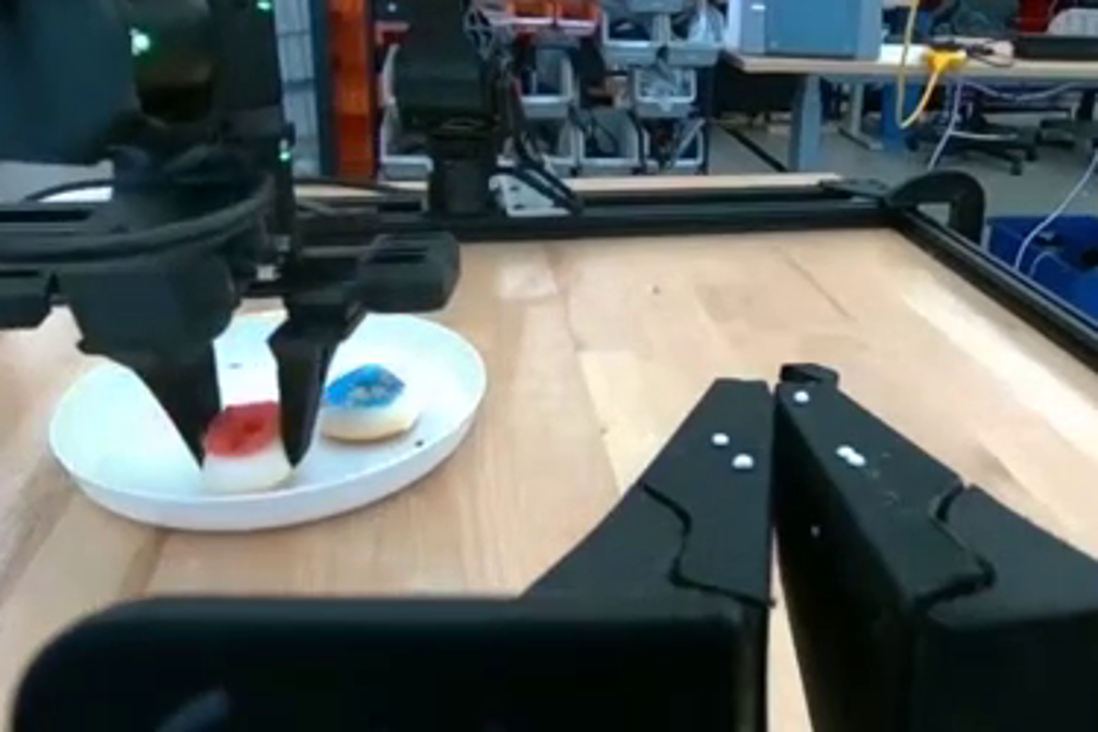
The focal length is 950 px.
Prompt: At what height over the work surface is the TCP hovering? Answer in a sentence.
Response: I'd estimate 19.1 cm.

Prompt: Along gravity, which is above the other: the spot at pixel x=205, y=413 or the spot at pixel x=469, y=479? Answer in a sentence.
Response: The spot at pixel x=205, y=413 is higher.

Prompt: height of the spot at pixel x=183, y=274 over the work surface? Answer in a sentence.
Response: Its height is 12.9 cm.

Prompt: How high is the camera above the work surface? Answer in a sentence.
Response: The camera is at 24.4 cm.

